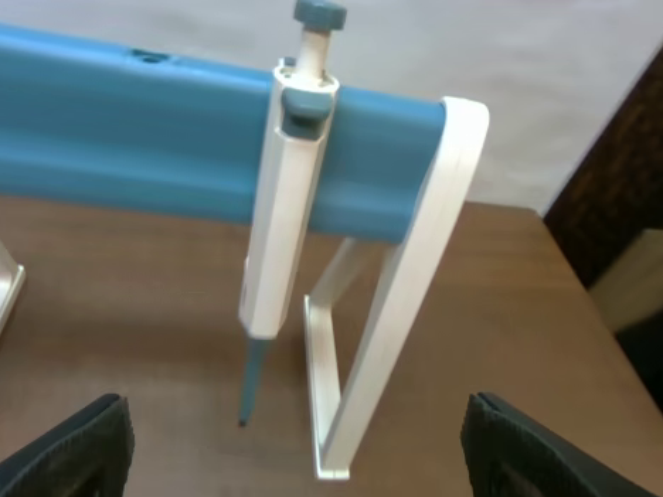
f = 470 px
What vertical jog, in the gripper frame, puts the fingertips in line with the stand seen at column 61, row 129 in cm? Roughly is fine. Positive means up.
3
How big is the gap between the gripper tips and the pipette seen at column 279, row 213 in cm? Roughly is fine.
12
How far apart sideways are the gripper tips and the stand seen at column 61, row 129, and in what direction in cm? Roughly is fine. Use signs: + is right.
-10
